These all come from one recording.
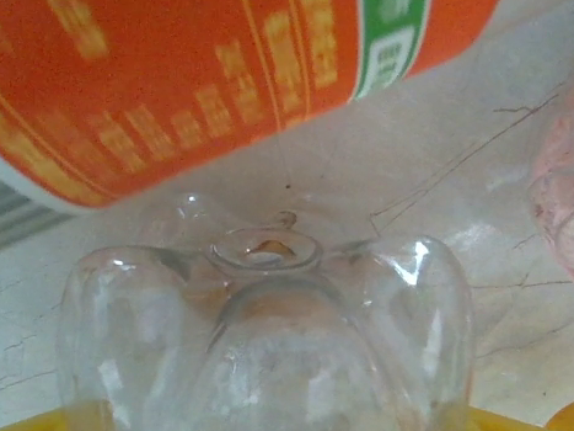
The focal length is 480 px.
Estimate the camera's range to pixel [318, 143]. 9.7 centimetres.
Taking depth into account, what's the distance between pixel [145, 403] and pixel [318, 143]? 5.7 centimetres.
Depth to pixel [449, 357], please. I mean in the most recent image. 10.9 centimetres.
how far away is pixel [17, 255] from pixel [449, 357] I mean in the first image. 9.9 centimetres.
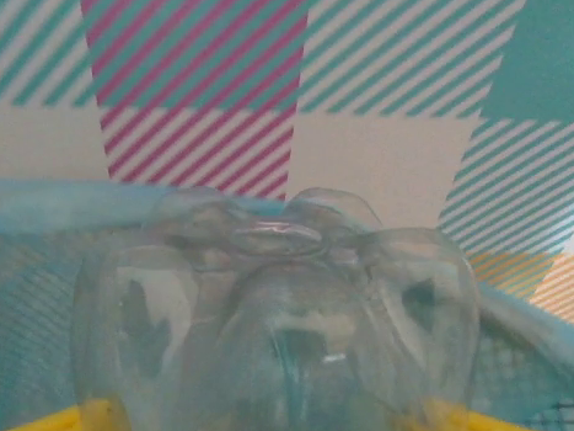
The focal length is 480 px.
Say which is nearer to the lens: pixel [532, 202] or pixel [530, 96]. Pixel [530, 96].
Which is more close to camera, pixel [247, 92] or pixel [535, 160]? Pixel [247, 92].
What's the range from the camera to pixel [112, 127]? 21.6 centimetres.
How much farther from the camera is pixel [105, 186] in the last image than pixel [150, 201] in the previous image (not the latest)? 13.5 centimetres.
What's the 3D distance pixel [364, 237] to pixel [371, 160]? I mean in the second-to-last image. 1.6 centimetres.
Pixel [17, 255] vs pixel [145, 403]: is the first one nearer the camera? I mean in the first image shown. No.
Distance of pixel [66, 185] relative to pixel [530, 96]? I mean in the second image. 22.4 centimetres.
